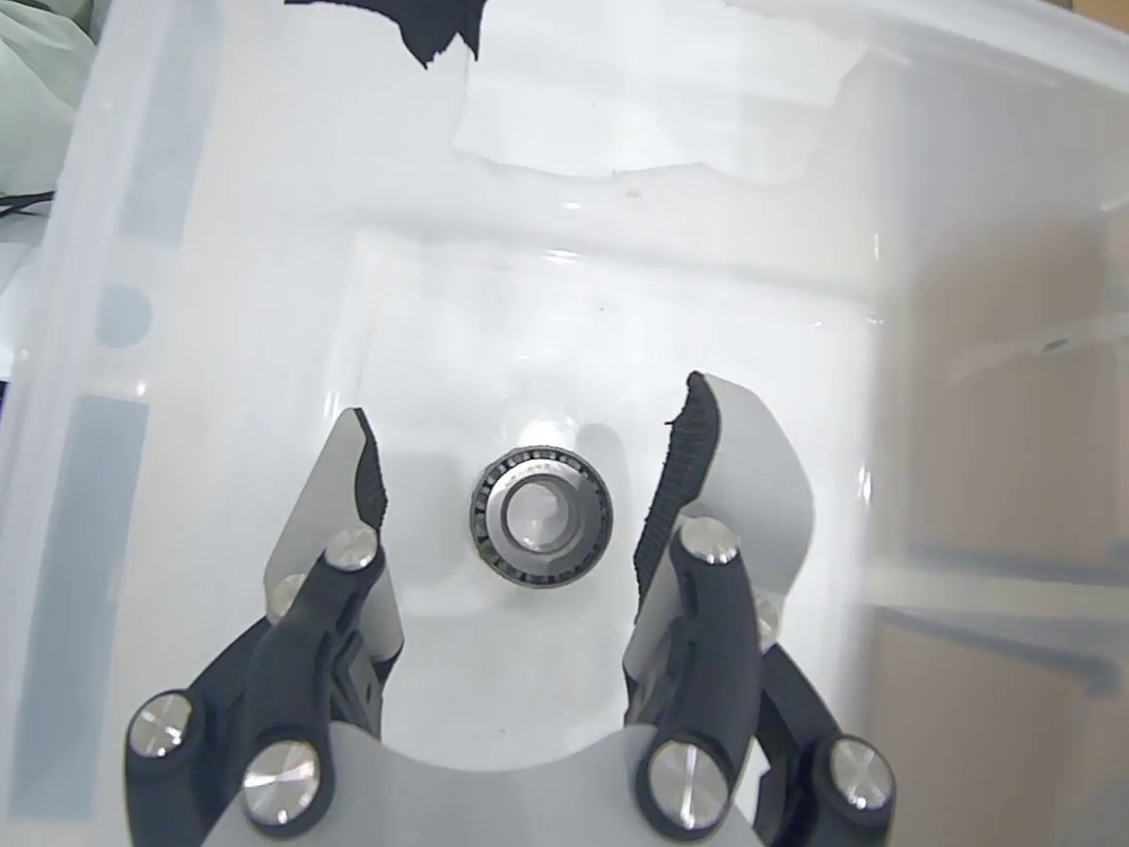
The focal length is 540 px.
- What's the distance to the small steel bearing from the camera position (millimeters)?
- 152 millimetres.
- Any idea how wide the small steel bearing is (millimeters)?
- 37 millimetres.
